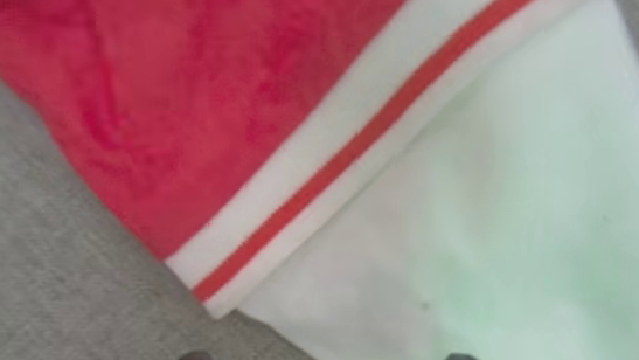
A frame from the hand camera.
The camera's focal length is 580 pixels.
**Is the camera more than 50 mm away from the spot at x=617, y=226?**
yep

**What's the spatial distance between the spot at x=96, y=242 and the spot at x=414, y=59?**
71 mm

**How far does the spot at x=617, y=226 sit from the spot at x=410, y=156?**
41 mm

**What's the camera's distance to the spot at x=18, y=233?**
113 mm

